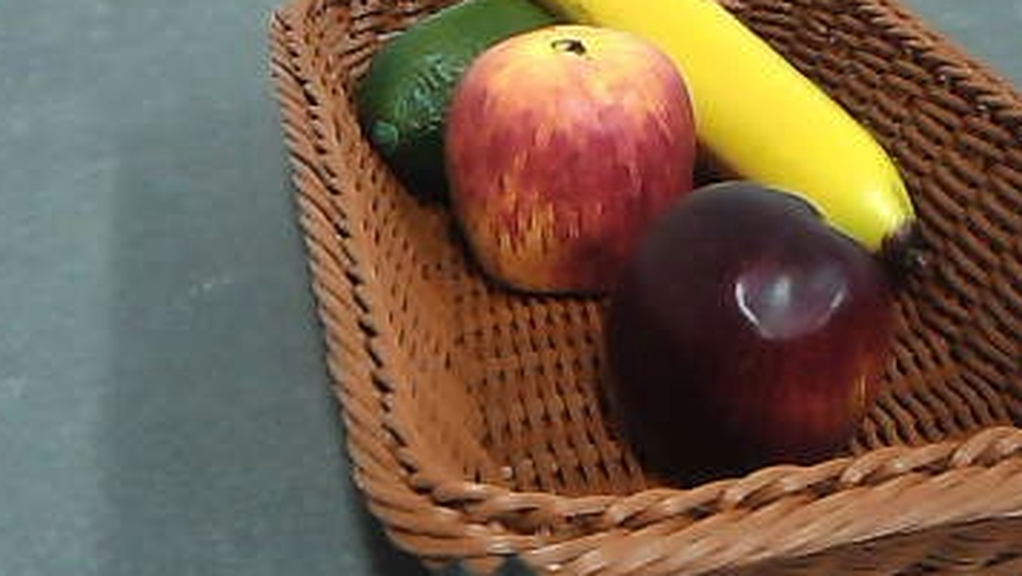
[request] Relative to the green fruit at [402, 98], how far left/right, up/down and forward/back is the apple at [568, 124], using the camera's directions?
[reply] 5 centimeters right, 2 centimeters down, 6 centimeters back
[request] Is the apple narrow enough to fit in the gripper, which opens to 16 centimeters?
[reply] yes
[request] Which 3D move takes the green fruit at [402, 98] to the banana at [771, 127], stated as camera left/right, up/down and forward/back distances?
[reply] 11 centimeters right, 1 centimeter down, 2 centimeters back
